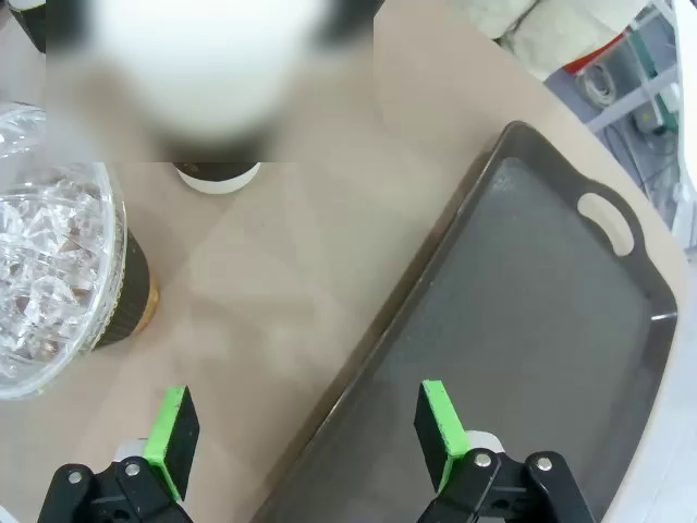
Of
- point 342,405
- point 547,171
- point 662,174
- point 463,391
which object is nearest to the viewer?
point 342,405

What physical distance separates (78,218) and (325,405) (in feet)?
0.65

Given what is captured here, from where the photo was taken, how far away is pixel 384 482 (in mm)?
244

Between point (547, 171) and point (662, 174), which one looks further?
point (662, 174)

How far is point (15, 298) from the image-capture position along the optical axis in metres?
0.07

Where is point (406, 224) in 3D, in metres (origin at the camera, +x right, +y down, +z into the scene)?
(0.042, -0.033, 0.279)

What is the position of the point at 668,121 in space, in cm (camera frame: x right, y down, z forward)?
(168.3, -79.0, 147.1)

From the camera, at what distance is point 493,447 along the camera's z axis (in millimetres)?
97

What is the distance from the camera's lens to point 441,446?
0.10 m

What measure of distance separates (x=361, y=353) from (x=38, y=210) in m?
0.21

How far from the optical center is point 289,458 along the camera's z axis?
0.23 m

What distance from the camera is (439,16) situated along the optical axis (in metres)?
0.33

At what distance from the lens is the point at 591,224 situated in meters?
0.32

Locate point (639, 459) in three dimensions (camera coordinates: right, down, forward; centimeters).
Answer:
(32.1, 20.7, 31.3)

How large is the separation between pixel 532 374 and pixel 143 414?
285 mm

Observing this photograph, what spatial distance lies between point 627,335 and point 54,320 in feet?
1.42

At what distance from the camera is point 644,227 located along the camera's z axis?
14.20 inches

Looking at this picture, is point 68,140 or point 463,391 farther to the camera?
point 463,391

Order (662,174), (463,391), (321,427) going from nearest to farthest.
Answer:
1. (321,427)
2. (463,391)
3. (662,174)

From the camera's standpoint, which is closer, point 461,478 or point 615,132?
point 461,478

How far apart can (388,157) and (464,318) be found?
0.429 ft

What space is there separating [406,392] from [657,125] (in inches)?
88.07

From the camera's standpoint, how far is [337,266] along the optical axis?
0.858 ft
